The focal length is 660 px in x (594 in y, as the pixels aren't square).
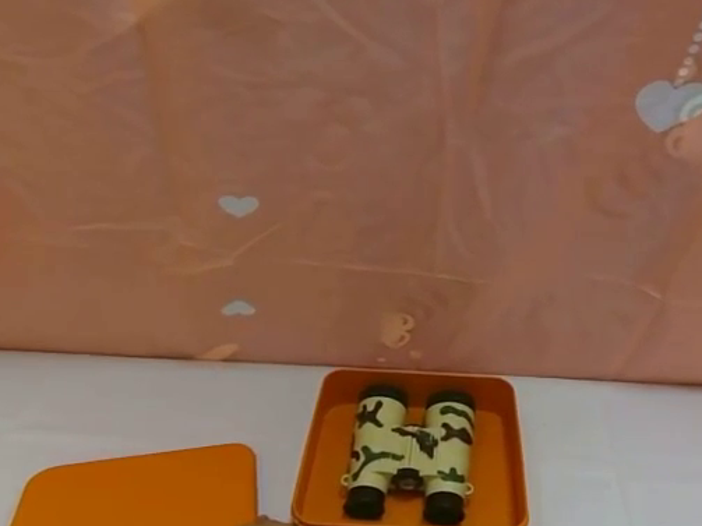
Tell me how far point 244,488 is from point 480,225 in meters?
0.325

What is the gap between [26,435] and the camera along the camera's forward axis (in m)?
0.653

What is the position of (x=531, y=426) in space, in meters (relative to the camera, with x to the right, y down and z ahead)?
(0.182, 0.186, 0.649)

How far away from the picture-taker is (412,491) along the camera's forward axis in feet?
1.842

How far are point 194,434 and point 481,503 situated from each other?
0.903ft

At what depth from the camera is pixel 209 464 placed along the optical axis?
0.610 m

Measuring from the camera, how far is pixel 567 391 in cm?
69.5

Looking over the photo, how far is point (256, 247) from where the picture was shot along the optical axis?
23.77 inches

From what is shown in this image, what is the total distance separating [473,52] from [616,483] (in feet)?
1.447

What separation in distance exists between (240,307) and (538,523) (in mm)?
353

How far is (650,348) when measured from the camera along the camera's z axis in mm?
645

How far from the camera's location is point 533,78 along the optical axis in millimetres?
466

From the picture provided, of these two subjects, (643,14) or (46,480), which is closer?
(643,14)

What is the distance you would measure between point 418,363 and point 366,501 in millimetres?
192

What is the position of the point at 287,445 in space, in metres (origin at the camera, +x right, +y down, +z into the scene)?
(-0.057, 0.189, 0.625)

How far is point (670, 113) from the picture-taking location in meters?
0.480

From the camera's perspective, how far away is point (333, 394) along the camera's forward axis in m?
0.638

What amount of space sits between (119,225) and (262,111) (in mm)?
186

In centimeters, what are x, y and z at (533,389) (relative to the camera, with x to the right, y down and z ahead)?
(19.9, 15.5, 70.1)
